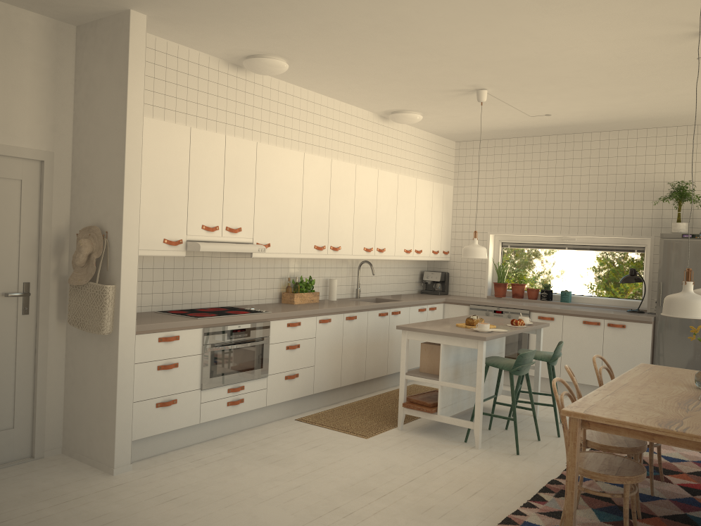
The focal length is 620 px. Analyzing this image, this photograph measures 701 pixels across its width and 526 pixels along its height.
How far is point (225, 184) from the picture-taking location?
4904mm

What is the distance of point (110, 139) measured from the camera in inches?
156

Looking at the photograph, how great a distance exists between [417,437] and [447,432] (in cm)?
32

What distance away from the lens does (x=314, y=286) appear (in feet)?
20.9

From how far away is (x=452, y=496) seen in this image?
3812 millimetres

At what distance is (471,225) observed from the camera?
7879 millimetres

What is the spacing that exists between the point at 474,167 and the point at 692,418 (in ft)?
17.4

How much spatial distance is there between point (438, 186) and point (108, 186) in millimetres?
4586

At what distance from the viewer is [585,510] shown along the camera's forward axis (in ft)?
12.0

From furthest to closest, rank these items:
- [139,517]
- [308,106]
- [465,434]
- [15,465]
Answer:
[308,106]
[465,434]
[15,465]
[139,517]

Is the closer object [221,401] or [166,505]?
[166,505]

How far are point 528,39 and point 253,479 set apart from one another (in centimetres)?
335

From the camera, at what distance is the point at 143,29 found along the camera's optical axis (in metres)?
3.93

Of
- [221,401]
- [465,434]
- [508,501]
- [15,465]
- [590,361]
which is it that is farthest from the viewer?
[590,361]

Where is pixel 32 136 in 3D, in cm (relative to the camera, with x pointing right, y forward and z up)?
(-204, 401, 81)

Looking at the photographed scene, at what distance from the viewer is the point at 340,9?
3.70m

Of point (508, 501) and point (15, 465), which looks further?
point (15, 465)

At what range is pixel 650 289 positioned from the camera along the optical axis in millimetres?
6643

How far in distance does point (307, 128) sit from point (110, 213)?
7.35 ft

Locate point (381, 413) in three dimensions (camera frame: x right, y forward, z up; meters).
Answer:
(0.28, 5.61, -1.35)

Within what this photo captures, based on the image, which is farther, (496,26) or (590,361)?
(590,361)

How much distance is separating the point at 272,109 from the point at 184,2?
1653 millimetres

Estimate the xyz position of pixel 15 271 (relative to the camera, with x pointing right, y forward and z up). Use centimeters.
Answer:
(-215, 400, -5)
